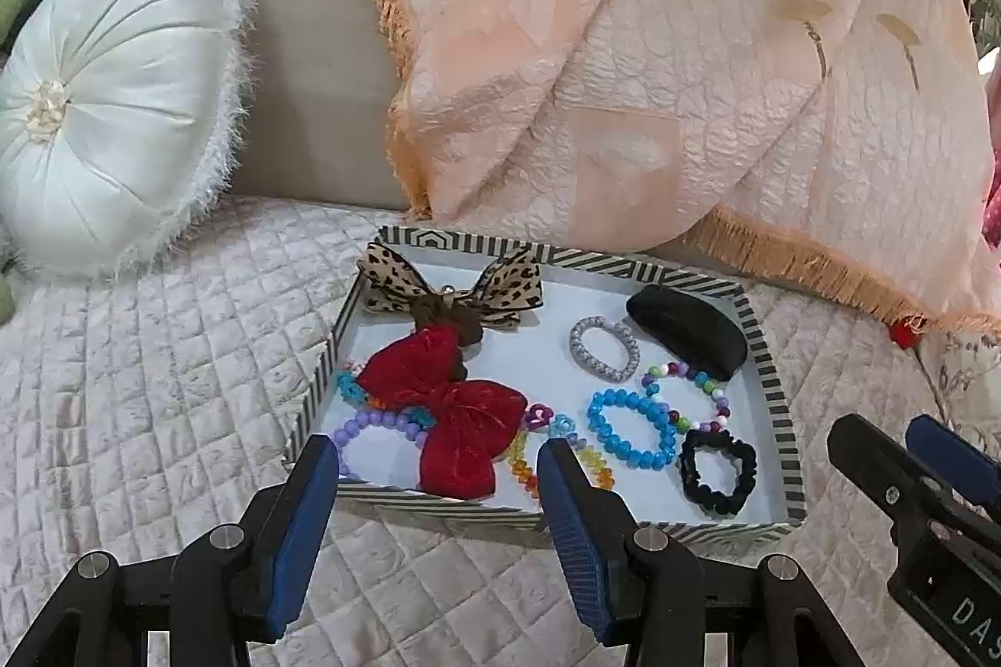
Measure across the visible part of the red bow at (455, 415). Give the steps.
Physical span ≈ 10.2 cm
Edges: (408, 336), (494, 478)
Span in pixels = √((494 - 408)² + (478 - 336)²) = 166 px
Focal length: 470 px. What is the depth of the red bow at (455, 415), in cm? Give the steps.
Distance from the camera = focal length · physical span / span in pixels = 470 · 10.2 / 166 = 28.9 cm
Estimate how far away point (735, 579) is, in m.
0.067
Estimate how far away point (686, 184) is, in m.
0.355
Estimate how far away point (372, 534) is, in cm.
25.7
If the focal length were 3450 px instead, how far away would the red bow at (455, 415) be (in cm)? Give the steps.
Distance from the camera = focal length · physical span / span in pixels = 3450 · 10.2 / 166 = 212.0 cm
